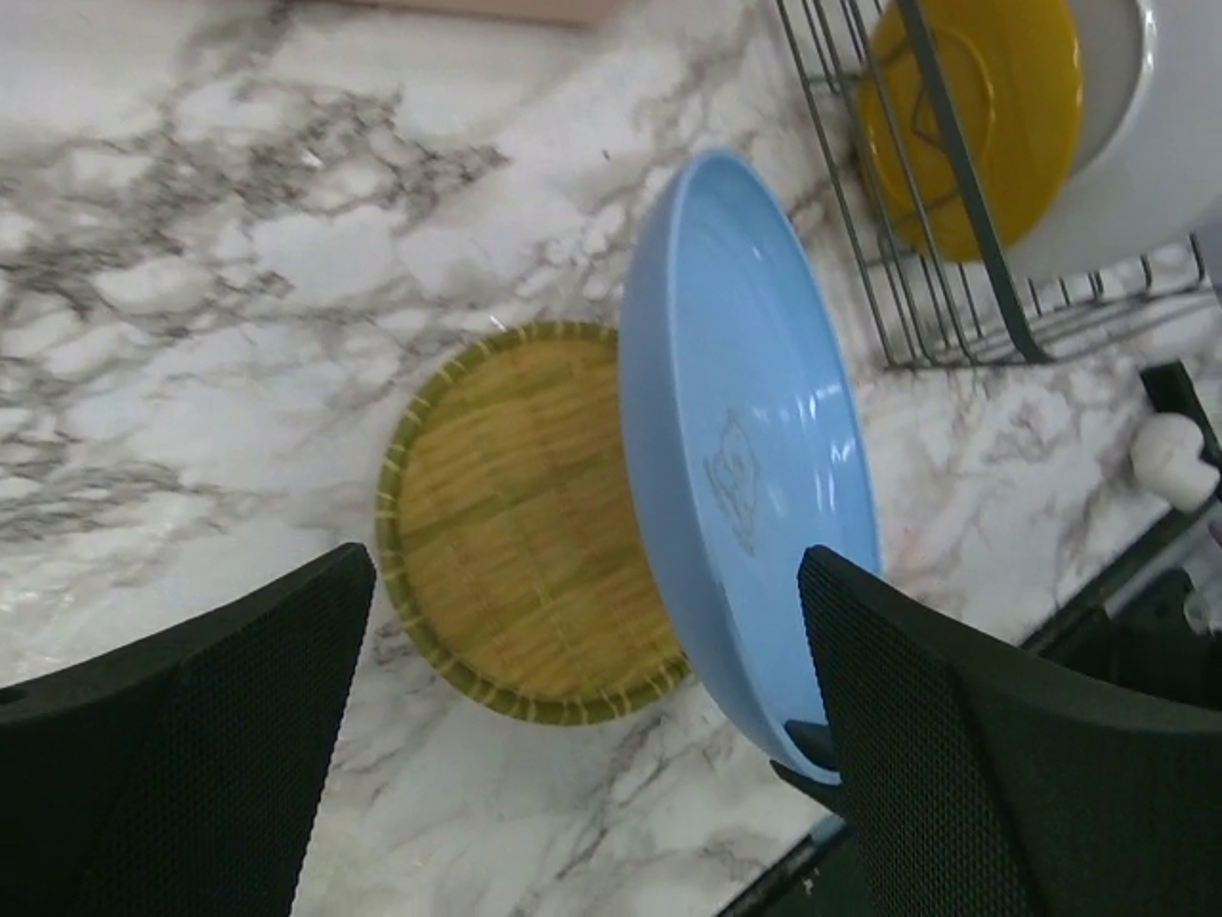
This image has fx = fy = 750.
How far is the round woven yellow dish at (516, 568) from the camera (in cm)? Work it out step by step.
Real size ≈ 16.5 cm
Edges: (475, 344), (557, 723)
Apparent size = √((557 − 475)² + (723 − 344)²) = 388 px
Distance = focal length × real size / apparent size = 750 × 16.5 / 388 = 31.9 cm
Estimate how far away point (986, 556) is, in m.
0.47
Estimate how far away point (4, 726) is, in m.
0.06
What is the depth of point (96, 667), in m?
0.09
